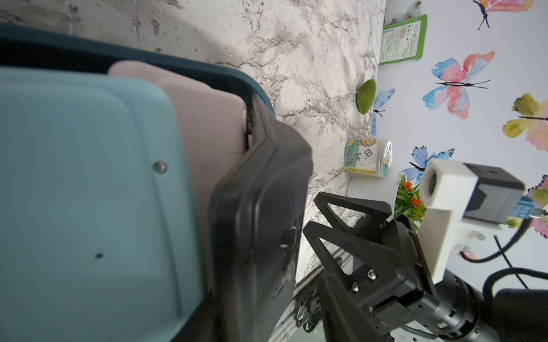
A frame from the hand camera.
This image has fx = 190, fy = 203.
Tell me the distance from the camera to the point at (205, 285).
0.086 m.
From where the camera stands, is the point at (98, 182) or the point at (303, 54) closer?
The point at (98, 182).
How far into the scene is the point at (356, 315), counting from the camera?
0.065 m.
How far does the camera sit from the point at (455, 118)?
0.511 m.
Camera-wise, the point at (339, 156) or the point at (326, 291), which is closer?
The point at (326, 291).
